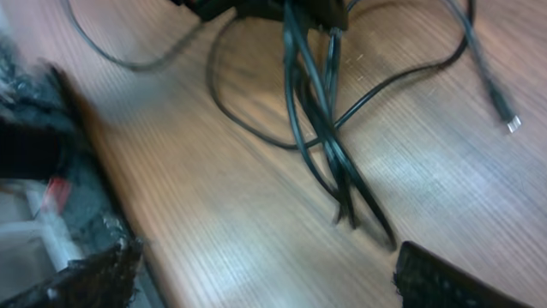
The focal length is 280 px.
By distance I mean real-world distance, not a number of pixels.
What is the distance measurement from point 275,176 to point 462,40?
0.185m

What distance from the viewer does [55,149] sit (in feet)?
1.067

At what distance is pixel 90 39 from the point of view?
1.317 feet

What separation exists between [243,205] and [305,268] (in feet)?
0.263

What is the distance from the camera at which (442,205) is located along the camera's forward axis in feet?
0.667

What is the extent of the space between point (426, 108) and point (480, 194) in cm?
7.2

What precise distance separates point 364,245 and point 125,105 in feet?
1.056

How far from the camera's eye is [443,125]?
0.689ft

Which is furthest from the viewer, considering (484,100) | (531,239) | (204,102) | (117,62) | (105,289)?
(117,62)

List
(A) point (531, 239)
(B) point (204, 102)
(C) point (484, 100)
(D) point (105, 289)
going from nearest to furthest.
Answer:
(D) point (105, 289) → (A) point (531, 239) → (C) point (484, 100) → (B) point (204, 102)

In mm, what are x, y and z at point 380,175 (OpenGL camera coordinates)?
(85, -17, -223)

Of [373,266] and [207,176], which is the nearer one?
[373,266]

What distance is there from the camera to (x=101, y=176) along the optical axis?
33.1 centimetres

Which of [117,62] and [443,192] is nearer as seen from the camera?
[443,192]

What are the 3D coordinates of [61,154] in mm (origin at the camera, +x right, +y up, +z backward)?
(-260, -1, -336)

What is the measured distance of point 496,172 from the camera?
0.634 feet

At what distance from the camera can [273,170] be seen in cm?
25.9

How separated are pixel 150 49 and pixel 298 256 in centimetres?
30.3

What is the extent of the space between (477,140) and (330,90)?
11.7 cm

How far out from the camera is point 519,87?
195 millimetres

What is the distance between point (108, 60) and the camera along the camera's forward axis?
1.238 feet

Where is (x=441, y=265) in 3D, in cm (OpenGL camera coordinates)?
(4.5, -3.0, -7.4)

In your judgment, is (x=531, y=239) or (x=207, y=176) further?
(x=207, y=176)
